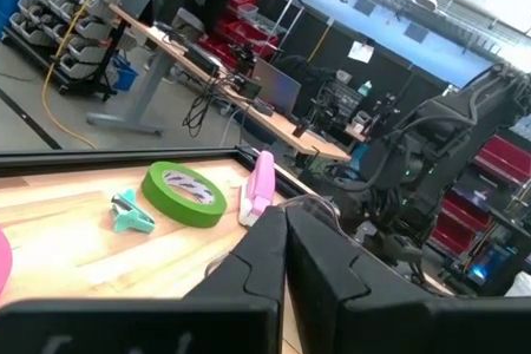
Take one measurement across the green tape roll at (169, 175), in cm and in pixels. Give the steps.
Real size ≈ 11.4 cm
Edges: (145, 176), (222, 214)
Apparent size = √((222 − 145)² + (214 − 176)²) = 86 px
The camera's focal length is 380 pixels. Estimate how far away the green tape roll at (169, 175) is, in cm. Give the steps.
Distance = focal length × real size / apparent size = 380 × 11.4 / 86 = 50.4 cm
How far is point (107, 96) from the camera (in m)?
3.284
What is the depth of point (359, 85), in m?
4.952
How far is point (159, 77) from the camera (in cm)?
289.9
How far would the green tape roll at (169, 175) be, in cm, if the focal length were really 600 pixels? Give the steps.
Distance = focal length × real size / apparent size = 600 × 11.4 / 86 = 79.5 cm
